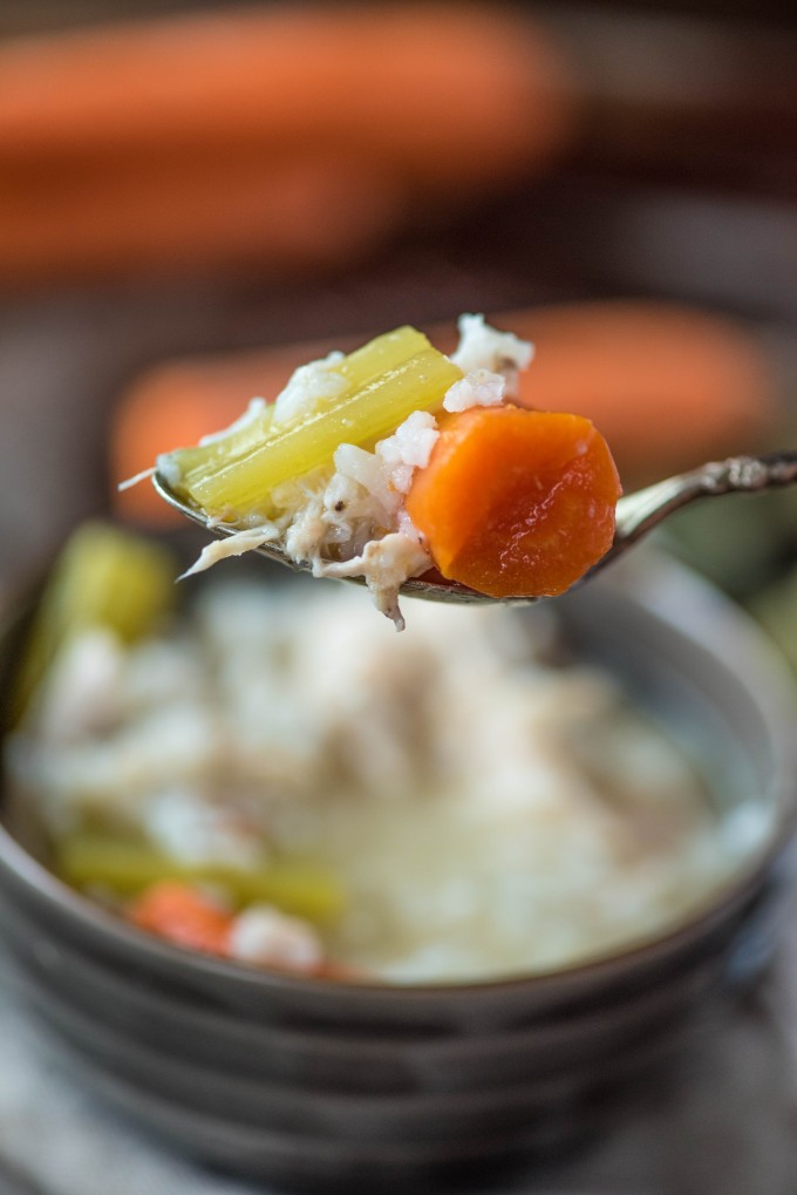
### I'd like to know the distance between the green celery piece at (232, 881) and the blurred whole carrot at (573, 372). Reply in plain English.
approx 8.0 inches

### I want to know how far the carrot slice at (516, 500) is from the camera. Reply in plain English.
About 9.4 inches.

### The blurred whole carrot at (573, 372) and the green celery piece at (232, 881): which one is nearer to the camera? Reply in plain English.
Pretty sure it's the green celery piece.

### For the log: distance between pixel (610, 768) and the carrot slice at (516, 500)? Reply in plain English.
About 4.8 inches apart.

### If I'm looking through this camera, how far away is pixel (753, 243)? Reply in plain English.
Pixel (753, 243) sits about 22.7 inches away.

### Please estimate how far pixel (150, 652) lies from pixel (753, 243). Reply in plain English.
Roughly 11.1 inches.

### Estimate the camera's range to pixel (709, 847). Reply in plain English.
It's 13.2 inches away.

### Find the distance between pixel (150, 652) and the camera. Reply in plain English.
The camera is 13.9 inches from pixel (150, 652).

